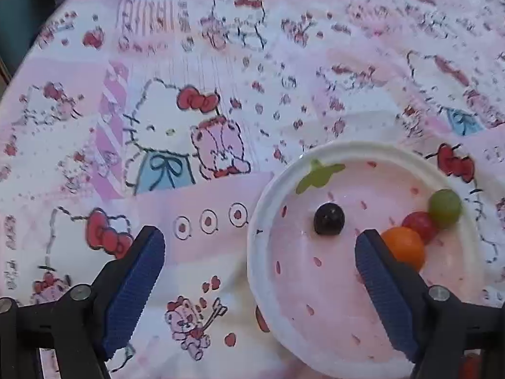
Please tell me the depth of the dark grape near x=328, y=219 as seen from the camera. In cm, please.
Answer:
22.3 centimetres
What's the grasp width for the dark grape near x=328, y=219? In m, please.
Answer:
0.025 metres
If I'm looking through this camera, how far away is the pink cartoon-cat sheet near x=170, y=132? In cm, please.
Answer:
26.1 centimetres
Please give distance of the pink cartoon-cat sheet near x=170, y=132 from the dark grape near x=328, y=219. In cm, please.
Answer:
15.6 centimetres
